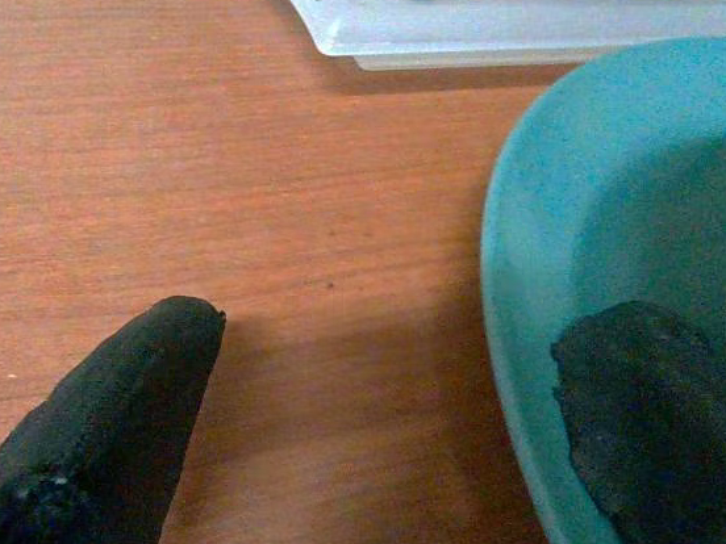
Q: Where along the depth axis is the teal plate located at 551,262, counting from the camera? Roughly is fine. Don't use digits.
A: Eleven centimetres
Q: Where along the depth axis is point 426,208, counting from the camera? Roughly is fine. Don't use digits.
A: Fourteen centimetres
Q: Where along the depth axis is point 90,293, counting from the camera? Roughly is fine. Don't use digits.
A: Twelve centimetres
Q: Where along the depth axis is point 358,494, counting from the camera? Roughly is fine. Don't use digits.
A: Ten centimetres
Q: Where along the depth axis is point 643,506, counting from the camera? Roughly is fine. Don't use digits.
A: Seven centimetres
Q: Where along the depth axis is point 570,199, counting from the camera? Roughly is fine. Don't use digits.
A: Twelve centimetres
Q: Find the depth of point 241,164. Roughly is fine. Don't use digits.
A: Fifteen centimetres
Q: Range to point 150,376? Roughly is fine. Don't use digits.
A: Seven centimetres
